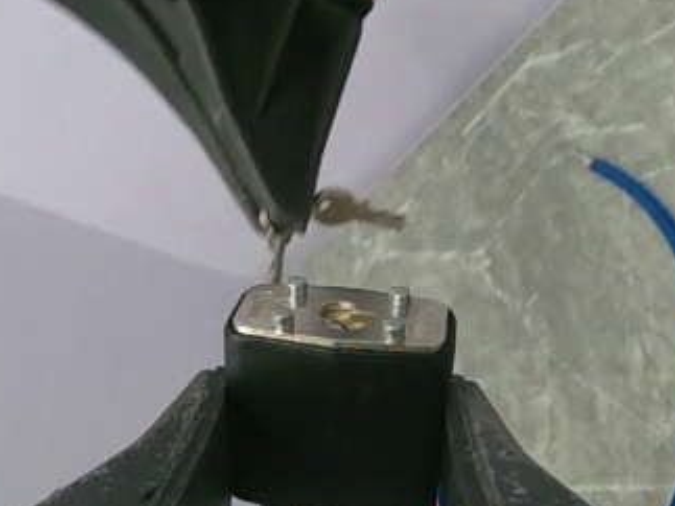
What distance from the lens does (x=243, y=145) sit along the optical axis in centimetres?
27.7

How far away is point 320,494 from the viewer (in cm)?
13.6

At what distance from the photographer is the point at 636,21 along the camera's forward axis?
28.62 inches

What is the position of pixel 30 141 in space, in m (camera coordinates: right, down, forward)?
(-0.315, -0.114, 0.953)

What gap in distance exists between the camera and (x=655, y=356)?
0.601 meters

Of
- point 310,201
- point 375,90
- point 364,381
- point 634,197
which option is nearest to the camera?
point 364,381

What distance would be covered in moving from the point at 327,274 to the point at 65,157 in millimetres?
304

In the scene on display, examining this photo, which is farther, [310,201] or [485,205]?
[485,205]

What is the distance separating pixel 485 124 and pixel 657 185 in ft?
0.771

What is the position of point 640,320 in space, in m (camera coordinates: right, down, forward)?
(0.213, 0.048, 0.621)

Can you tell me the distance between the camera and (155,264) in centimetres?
108.9

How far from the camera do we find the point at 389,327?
0.130m

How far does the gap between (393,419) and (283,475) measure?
0.78 inches

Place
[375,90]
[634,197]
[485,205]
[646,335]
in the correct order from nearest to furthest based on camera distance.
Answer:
[646,335], [634,197], [485,205], [375,90]

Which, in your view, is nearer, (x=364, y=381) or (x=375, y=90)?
(x=364, y=381)

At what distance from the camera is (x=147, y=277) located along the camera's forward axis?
1068mm

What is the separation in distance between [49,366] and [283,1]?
70.9 cm

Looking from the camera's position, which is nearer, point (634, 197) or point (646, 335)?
point (646, 335)

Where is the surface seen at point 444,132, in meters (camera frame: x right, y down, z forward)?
(0.108, -0.120, 0.908)

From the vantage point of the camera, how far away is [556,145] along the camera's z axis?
756 mm

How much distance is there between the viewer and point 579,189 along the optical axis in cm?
71.7

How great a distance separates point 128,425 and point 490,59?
1.728ft

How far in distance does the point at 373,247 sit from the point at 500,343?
0.246m
